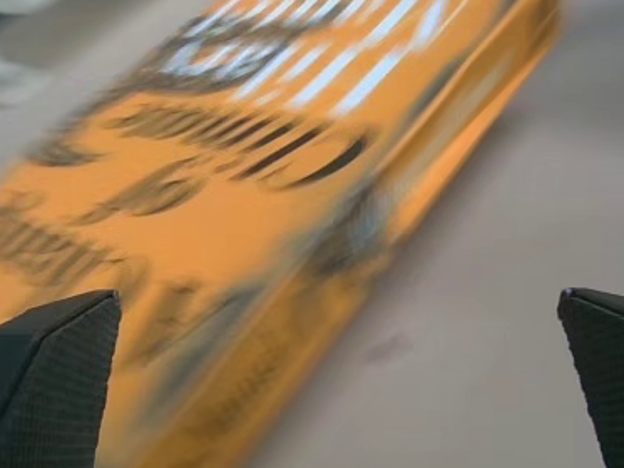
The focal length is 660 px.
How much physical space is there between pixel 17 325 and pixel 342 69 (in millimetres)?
176

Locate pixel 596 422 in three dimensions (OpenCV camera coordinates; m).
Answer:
(0.042, 0.028, 0.097)

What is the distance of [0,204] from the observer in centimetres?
24.2

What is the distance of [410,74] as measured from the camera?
0.712 ft

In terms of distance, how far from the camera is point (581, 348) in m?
0.102

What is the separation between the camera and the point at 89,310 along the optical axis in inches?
3.56

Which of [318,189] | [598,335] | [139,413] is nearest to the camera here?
[598,335]

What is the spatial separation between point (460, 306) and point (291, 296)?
7.6cm

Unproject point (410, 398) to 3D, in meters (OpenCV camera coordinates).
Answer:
(0.029, 0.050, 0.197)

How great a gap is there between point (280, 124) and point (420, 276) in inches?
2.84

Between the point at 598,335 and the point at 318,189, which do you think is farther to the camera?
the point at 318,189

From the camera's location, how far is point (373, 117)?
0.204 meters

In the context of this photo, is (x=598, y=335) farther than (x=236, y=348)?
No

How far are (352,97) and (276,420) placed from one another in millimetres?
106

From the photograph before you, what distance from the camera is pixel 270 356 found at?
16.1 centimetres

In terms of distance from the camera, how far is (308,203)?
18.1 centimetres

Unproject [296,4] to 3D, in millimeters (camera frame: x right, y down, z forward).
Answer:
(-7, -100, 290)

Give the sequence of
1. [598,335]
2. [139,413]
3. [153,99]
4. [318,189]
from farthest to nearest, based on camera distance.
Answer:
[153,99] > [318,189] > [139,413] > [598,335]

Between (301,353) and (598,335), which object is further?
(301,353)

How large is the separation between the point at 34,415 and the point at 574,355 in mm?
80

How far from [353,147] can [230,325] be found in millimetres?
69

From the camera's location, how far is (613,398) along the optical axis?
91 mm

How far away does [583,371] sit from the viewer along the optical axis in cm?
10.1
